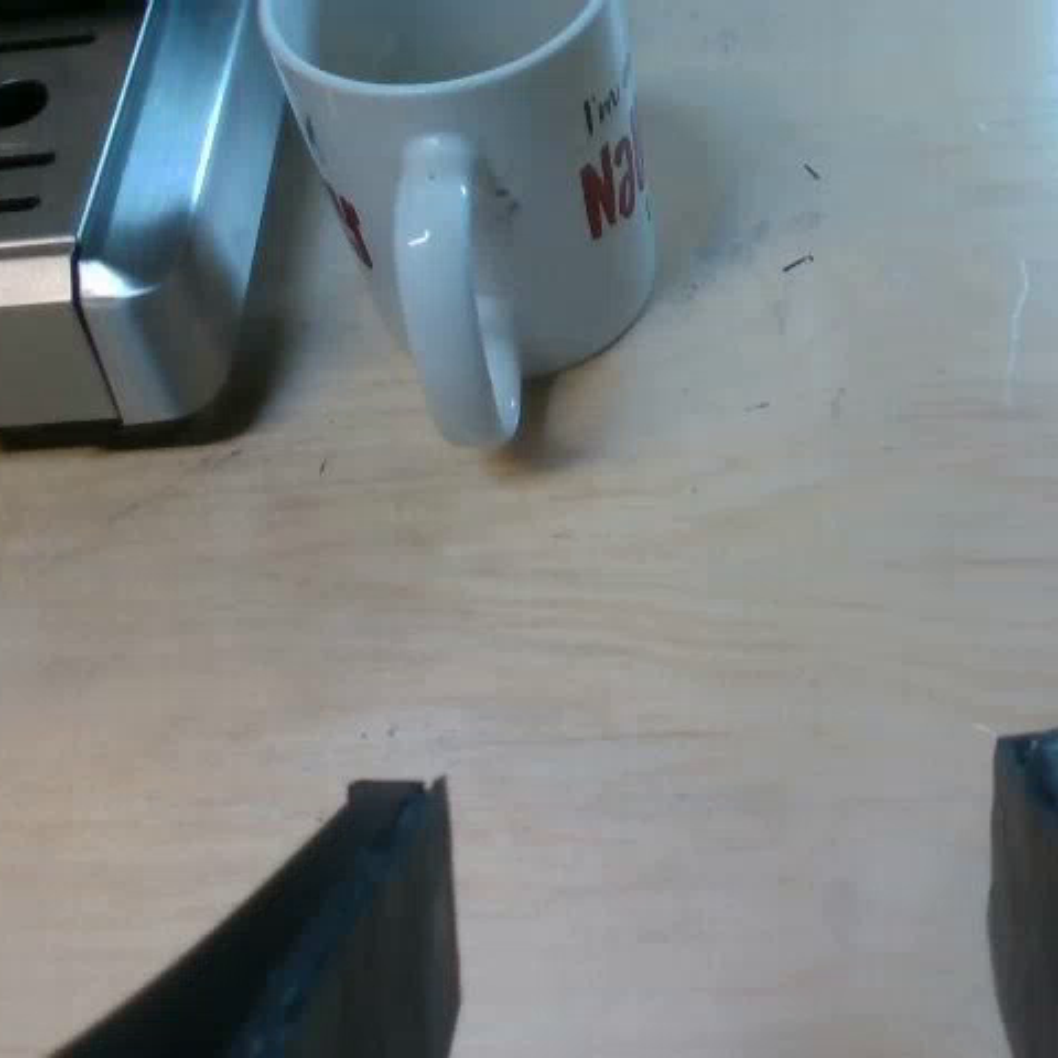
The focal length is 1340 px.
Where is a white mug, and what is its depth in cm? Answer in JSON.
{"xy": [468, 126], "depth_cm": 29.1}
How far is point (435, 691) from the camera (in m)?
0.317
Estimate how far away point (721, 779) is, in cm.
30.0
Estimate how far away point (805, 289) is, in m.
0.378
